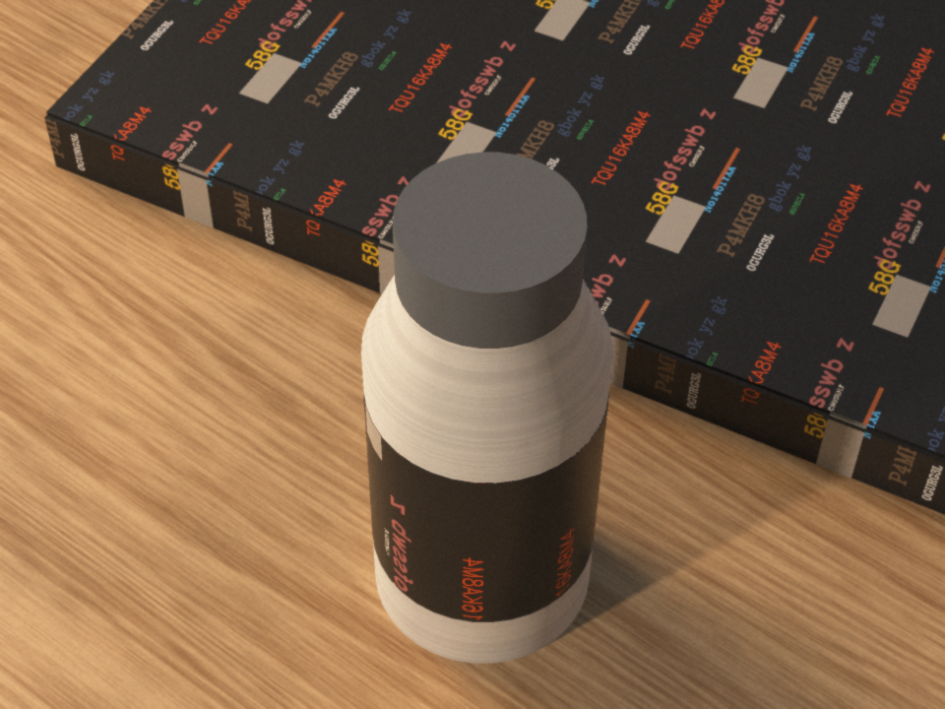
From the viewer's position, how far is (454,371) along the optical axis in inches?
11.13

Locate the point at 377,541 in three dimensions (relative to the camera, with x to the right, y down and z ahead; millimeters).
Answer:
(-18, 34, 333)

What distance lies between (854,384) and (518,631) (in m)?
0.087

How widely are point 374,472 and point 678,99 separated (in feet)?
0.473

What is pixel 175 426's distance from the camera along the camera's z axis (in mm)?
376

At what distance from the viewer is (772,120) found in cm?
41.2

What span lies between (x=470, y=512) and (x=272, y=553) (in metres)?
0.068

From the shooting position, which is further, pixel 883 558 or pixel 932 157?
pixel 932 157

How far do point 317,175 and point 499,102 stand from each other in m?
0.047

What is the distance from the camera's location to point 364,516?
1.189ft

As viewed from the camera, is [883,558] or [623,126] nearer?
[883,558]

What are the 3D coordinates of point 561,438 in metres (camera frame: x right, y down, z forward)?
(0.014, 0.014, 0.293)

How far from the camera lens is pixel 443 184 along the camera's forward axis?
0.283 meters

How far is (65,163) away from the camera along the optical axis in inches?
16.61

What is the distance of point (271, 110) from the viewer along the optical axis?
0.413 metres

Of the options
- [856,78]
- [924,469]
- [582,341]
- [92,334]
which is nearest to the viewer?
[582,341]

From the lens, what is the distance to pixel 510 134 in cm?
40.9
